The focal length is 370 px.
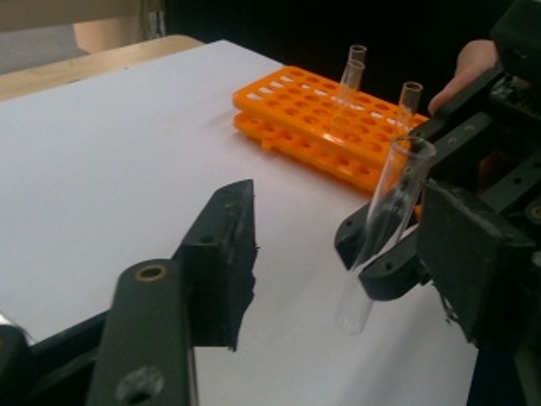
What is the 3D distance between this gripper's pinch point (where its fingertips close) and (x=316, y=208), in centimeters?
22.2

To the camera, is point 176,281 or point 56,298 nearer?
point 176,281

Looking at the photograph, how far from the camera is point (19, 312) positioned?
9.09 inches

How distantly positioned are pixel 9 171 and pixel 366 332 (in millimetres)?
315

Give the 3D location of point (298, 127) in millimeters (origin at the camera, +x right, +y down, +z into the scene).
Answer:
(27, -72, 350)

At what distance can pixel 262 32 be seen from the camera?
1.302m

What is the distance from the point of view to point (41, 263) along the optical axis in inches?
10.19

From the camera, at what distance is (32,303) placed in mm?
236

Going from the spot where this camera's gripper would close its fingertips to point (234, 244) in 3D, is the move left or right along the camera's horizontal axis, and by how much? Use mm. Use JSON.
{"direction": "left", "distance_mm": 27}

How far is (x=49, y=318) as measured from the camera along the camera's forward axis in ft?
0.754

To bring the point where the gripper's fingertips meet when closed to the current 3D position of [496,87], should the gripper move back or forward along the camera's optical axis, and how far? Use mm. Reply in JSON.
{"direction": "forward", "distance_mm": 49}

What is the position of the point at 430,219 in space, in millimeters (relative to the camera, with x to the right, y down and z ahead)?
(43, 4, 95)

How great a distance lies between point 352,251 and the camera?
0.498 ft

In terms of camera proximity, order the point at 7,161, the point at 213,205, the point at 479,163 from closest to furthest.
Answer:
the point at 213,205 → the point at 479,163 → the point at 7,161

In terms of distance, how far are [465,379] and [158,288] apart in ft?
0.776

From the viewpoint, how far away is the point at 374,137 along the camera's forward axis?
13.99 inches

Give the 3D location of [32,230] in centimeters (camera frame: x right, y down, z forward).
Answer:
(-17.2, 2.0, 27.9)

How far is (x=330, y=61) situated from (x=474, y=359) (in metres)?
1.075

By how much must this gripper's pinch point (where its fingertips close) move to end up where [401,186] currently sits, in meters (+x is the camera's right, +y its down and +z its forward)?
(0.029, -0.012, 0.020)

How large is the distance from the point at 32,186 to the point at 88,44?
206.2 centimetres

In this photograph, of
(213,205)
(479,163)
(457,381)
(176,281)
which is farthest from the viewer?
(457,381)

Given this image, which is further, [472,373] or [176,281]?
[472,373]

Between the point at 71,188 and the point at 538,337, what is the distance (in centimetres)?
33.2

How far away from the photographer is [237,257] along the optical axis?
0.272 ft

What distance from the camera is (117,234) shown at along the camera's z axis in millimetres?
284

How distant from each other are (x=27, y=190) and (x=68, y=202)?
0.036 metres

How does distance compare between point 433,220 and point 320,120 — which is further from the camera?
point 320,120
